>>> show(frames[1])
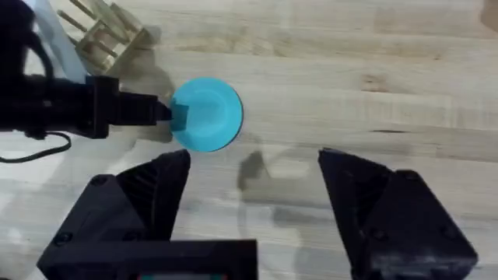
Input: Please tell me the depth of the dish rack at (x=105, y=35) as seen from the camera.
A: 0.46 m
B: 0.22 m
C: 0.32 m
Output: A
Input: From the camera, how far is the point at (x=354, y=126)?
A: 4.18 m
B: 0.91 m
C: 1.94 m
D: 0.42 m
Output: D
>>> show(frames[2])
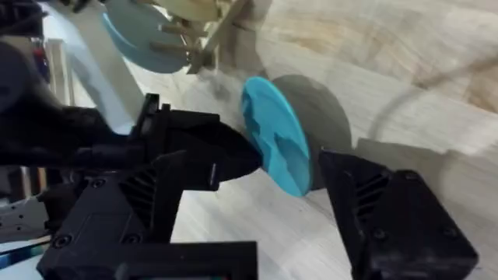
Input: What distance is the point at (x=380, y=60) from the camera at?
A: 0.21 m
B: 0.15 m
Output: A
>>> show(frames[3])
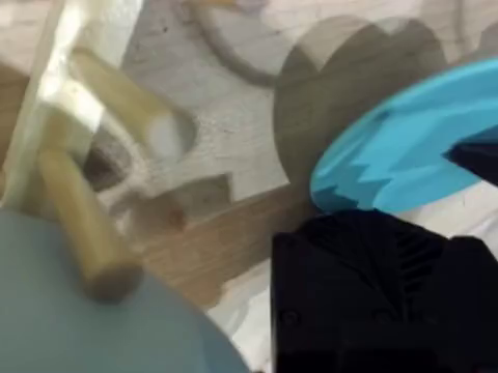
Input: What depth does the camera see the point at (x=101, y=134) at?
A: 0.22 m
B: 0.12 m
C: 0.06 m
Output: B
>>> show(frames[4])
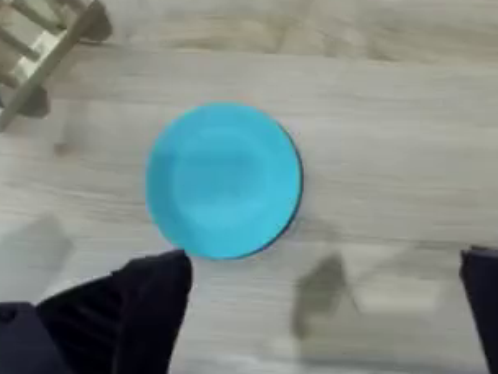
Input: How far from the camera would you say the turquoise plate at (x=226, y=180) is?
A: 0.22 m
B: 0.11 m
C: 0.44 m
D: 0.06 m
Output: C
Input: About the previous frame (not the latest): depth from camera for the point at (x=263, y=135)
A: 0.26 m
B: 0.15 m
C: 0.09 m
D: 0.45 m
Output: B
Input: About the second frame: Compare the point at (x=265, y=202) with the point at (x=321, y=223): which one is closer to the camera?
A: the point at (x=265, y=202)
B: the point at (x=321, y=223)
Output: B
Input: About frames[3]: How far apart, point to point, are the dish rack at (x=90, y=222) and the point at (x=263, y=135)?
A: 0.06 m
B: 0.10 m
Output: B
